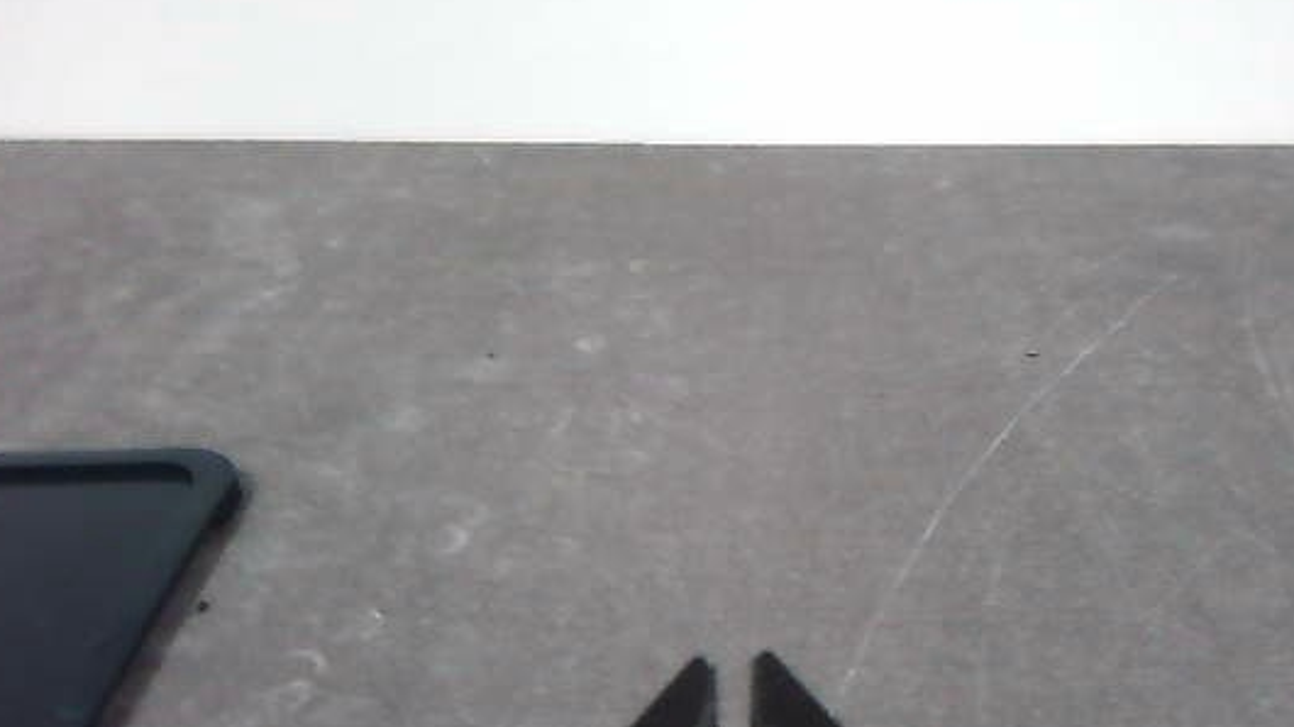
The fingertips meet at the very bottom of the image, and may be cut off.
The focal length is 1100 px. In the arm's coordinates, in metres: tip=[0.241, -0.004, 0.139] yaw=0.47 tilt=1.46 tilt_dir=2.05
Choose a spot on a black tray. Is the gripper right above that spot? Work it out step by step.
Black tray: pixel (37, 628)
Spot straight below the gripper: below the picture
Error right in the picture ≈ -0.199 m
Error up in the picture ≈ 0.153 m
Picture right, in the arm's axes = (cos(yaw), sin(yaw)) = (cos(0.47), sin(0.47)) = (0.892, 0.453)
Picture up, in the arm's axes = (-sin(yaw), cos(yaw)) = (-0.453, 0.892)
Move = error right * picture right + error up * picture up = -0.199 * (0.892, 0.453) + 0.153 * (-0.453, 0.892) = (-0.247, 0.046) m
New position = tip + move = (0.241, -0.004) + (-0.247, 0.046) = (-0.006, 0.042) m
Length of the move = sqrt((-0.247)^2 + 0.046^2) = 0.251 m
Lined up (within 0.02 m)? 0.251 >= 0.02, so no
